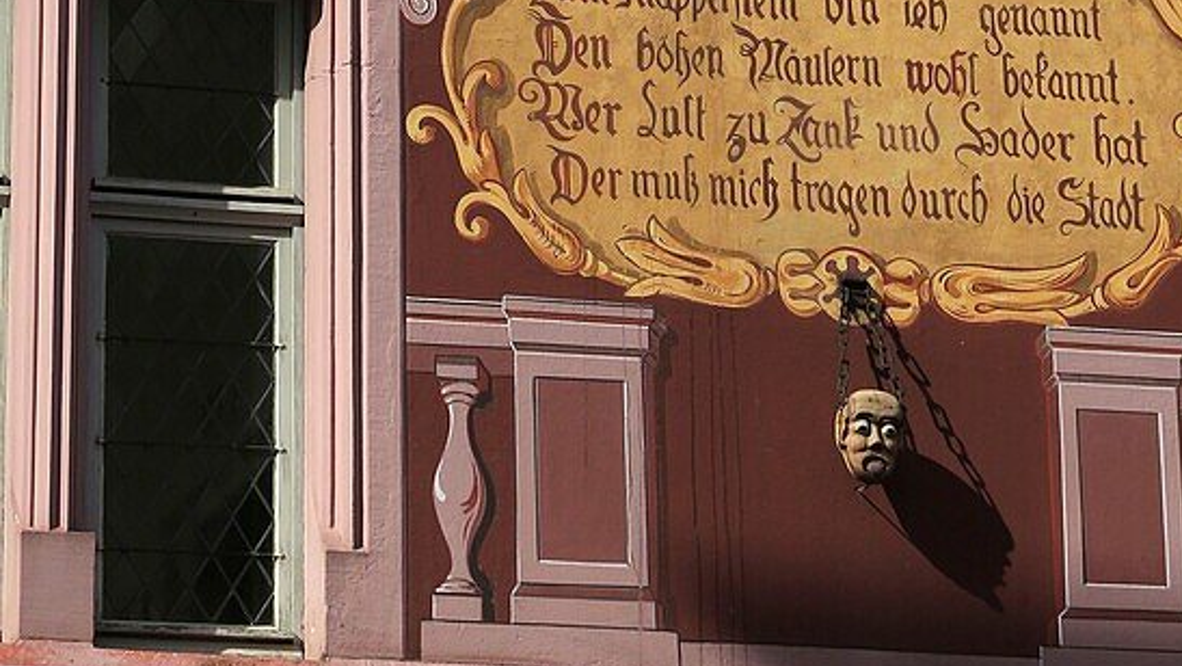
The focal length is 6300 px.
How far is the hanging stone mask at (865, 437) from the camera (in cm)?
1393.8
